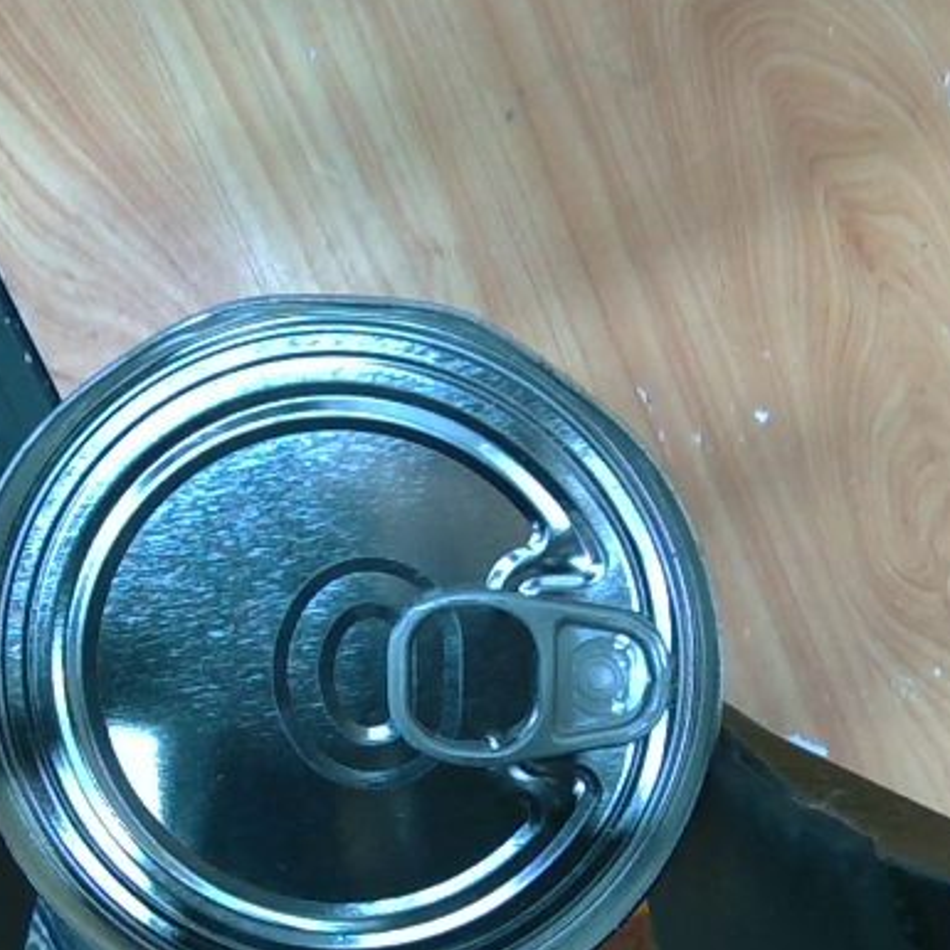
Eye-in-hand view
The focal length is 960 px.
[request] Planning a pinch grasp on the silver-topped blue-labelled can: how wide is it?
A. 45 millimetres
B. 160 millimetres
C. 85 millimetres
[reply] C
